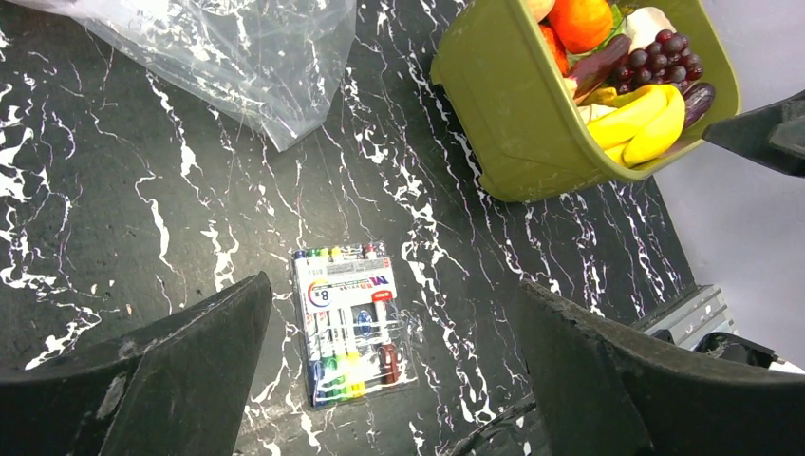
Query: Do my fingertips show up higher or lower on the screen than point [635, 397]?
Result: higher
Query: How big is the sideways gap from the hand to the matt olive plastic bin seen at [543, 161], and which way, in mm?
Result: 152 mm right
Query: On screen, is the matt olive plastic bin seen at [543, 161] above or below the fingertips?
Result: above
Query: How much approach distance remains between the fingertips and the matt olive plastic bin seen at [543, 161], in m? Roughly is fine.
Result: approximately 0.24 m
